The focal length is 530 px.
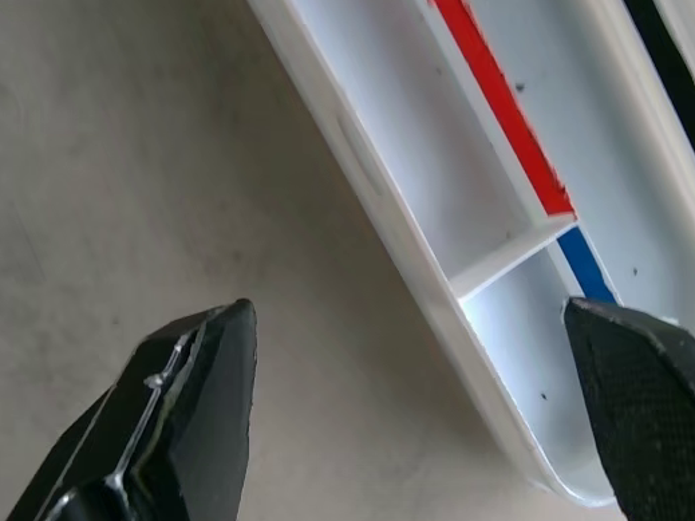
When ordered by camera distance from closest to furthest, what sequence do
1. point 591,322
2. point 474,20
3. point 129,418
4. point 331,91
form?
point 129,418
point 591,322
point 331,91
point 474,20

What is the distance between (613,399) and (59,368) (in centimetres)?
10.6

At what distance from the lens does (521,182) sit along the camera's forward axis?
0.456ft

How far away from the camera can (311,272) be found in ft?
0.405

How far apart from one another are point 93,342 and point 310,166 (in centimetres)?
6.1

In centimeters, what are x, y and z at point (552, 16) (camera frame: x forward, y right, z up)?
(14.1, 5.5, 6.6)

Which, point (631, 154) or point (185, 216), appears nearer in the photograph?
point (185, 216)

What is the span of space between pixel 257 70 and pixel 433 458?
0.104 meters

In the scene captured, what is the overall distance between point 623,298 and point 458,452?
0.214 ft

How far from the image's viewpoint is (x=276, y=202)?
122 millimetres

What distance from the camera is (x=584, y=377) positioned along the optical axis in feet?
0.299

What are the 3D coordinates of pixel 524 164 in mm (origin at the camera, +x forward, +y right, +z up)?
(138, 46, 25)

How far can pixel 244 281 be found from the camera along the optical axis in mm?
120

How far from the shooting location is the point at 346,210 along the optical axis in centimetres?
12.6

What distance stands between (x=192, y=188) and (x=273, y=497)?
73 millimetres

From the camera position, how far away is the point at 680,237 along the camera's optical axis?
0.155 metres

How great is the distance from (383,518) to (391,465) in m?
0.013

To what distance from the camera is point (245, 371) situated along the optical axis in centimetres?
9.2

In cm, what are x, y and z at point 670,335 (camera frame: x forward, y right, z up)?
(7.4, 4.5, -1.1)

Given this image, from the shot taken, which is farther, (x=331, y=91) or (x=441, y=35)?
(x=441, y=35)

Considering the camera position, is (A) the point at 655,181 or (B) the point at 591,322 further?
(A) the point at 655,181

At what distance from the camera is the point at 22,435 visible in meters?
0.108

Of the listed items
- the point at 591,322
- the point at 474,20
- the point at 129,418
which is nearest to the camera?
the point at 129,418
